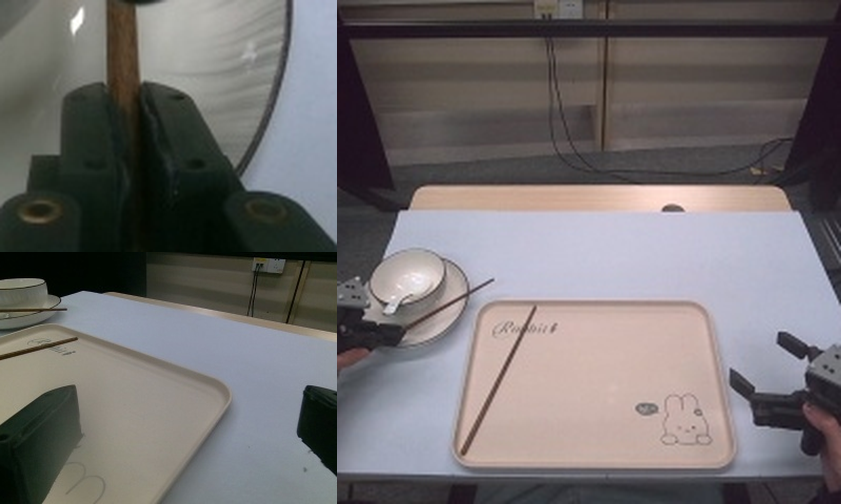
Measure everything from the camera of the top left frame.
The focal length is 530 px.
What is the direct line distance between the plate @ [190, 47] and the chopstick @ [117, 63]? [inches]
1.4 in
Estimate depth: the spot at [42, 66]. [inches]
5.3 in
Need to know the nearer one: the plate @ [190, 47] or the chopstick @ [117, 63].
the chopstick
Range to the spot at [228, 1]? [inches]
5.2 in
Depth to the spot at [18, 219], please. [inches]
2.7 in
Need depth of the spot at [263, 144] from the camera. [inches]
5.6 in
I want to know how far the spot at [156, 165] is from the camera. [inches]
3.4 in
